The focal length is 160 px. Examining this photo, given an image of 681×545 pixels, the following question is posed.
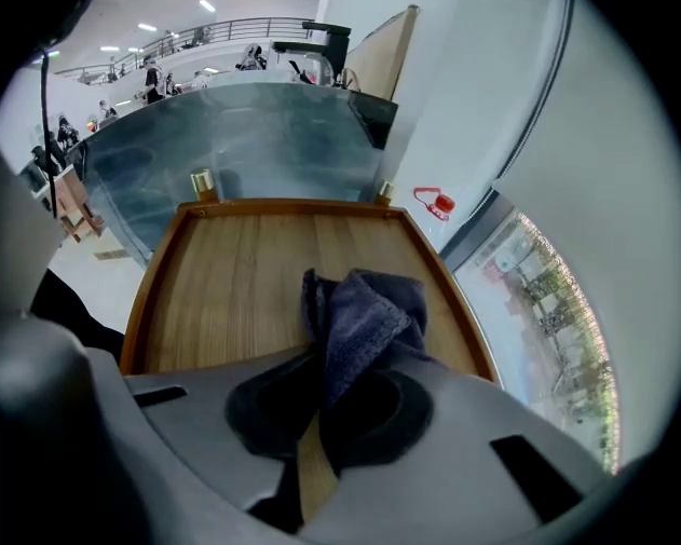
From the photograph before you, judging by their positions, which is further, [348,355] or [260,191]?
[260,191]

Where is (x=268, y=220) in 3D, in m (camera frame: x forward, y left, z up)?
(0.165, 0.080, 0.057)

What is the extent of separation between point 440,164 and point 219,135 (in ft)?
1.041

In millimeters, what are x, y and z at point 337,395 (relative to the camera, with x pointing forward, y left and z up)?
(80, 1, -69)

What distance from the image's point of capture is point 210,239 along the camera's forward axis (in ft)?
0.438

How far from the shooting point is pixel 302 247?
0.518 ft

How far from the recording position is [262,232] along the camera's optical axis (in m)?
0.155

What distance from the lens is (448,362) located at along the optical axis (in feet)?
0.412

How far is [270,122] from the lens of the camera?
0.131 meters

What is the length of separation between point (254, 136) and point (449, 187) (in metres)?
0.325

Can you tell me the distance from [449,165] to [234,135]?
31.8cm

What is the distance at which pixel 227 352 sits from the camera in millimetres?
92

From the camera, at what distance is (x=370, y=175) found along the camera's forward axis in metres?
0.211

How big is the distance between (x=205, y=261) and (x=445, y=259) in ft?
1.724

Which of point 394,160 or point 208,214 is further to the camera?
point 394,160

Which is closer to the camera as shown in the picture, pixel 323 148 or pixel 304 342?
pixel 304 342

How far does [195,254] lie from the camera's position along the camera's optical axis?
0.397 feet
